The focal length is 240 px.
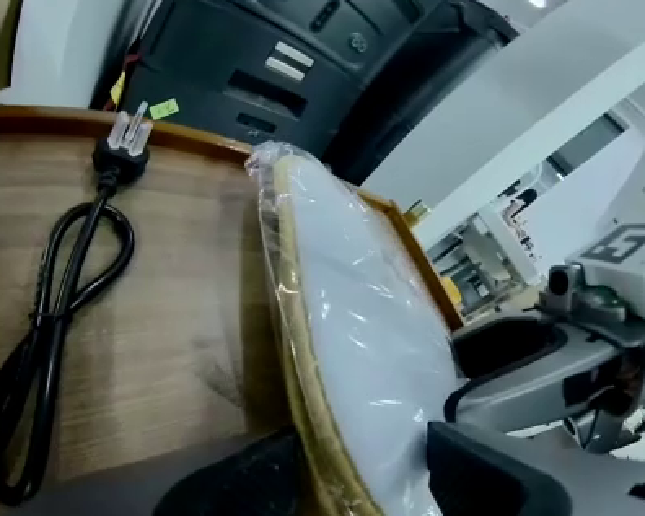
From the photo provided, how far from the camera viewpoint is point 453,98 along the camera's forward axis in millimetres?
578

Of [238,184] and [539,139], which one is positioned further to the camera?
[539,139]

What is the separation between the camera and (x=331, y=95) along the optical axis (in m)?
0.637

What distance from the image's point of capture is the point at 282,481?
63mm

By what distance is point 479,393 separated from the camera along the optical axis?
0.084 m

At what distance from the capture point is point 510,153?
0.489 meters

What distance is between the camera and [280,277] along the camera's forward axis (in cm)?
11.1

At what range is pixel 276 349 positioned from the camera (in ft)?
0.421

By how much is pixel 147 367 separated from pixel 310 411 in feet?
0.239

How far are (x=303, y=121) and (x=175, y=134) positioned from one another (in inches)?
23.04

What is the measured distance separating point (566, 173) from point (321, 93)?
20.623ft

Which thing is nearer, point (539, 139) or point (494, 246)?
point (539, 139)

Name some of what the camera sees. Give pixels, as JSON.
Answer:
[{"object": "slippers", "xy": [354, 341]}]

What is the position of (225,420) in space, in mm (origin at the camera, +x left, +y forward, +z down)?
(46, 92, 69)

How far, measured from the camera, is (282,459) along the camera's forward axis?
2.61 inches

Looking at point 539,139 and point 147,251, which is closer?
point 147,251

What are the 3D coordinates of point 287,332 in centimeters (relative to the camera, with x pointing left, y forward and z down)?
(1.5, 9.8, 3.0)

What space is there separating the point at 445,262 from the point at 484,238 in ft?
2.136
